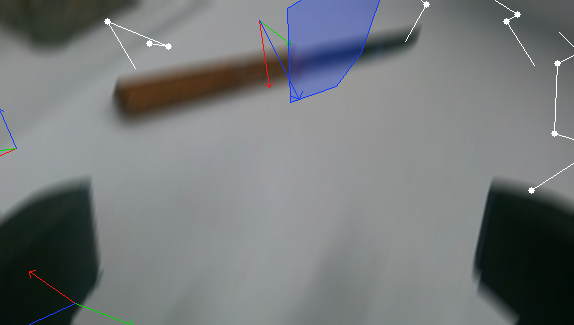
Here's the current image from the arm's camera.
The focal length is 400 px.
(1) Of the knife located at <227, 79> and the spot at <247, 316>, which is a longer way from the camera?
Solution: the knife located at <227, 79>
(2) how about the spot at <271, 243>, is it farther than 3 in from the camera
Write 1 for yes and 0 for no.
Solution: 1
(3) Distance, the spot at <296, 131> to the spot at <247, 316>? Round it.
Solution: ~4 in
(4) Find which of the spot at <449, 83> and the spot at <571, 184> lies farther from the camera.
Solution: the spot at <449, 83>
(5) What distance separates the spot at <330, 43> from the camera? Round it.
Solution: ~10 in
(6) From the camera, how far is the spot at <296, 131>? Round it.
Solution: ~8 in
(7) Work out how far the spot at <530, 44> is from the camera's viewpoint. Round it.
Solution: ~12 in
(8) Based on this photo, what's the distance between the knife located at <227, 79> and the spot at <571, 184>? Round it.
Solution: ~7 in
